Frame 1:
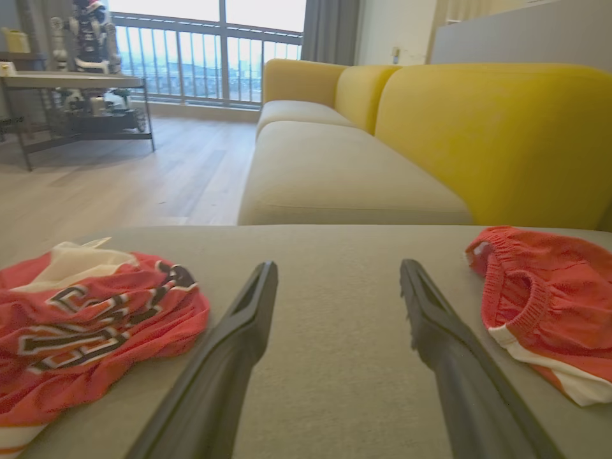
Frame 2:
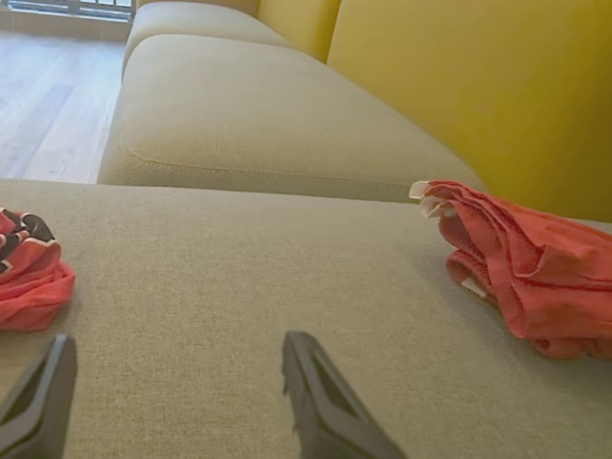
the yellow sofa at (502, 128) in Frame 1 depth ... 711mm
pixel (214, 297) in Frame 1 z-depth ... 318mm
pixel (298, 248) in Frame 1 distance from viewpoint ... 415mm
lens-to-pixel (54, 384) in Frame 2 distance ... 79mm
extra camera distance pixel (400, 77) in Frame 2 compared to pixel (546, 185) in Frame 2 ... 433mm
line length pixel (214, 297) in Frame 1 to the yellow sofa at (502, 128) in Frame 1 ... 754mm
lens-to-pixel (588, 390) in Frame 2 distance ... 335mm
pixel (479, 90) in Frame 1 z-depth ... 815mm
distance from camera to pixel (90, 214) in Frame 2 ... 410mm
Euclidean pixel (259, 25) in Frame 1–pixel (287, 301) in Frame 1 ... 3977mm
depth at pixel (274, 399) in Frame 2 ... 265mm
